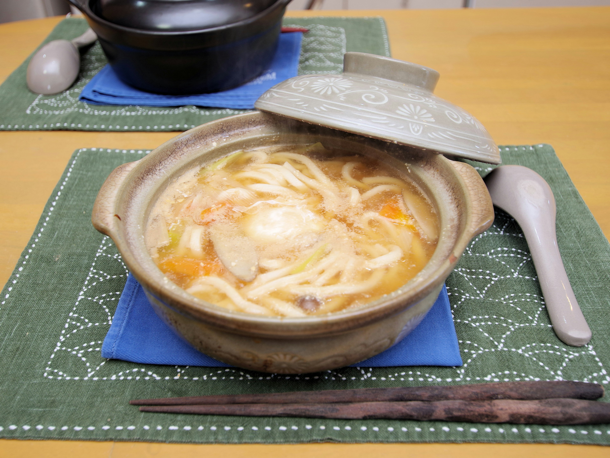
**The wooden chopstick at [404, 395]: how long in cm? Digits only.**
24.6

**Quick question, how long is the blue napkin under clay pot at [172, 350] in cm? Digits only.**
19.5

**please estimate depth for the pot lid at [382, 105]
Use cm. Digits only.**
36.9

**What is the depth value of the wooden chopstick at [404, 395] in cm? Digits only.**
32.4

